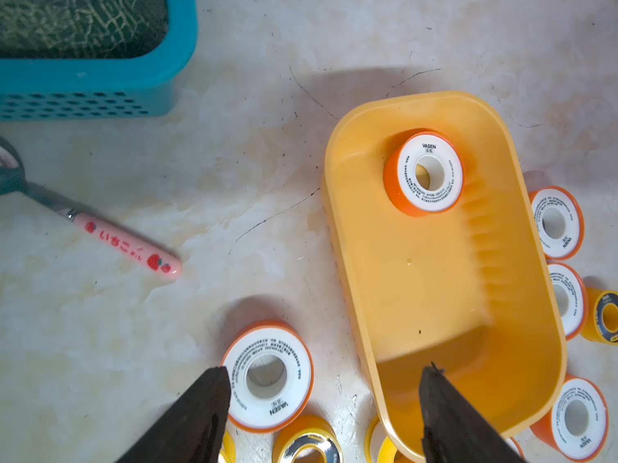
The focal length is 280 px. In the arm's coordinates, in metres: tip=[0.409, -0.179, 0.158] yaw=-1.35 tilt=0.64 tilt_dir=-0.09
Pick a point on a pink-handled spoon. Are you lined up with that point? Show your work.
Pink-handled spoon: at (48, 202)
Where the gripper would land if it went straight down: (282, 324)
Gap right in the picture ≈ -0.168 m
Gap up in the picture ≈ 0.084 m
Picture right, in the arm's axes = (cos(yaw), sin(yaw)) = (cos(-1.35), sin(-1.35)) = (0.219, -0.976)
Picture up, in the arm's axes = (-sin(yaw), cos(yaw)) = (0.976, 0.219)
Move = gap right * picture right + gap up * picture up = -0.168 * (0.219, -0.976) + 0.084 * (0.976, 0.219) = (0.045, 0.182) m
Target = tip + move = (0.409, -0.179) + (0.045, 0.182) = (0.454, 0.003) m
Distance to move = sqrt(0.045^2 + 0.182^2) = 0.187 m
Lined up (within 0.02 m)? 0.187 >= 0.02, so no
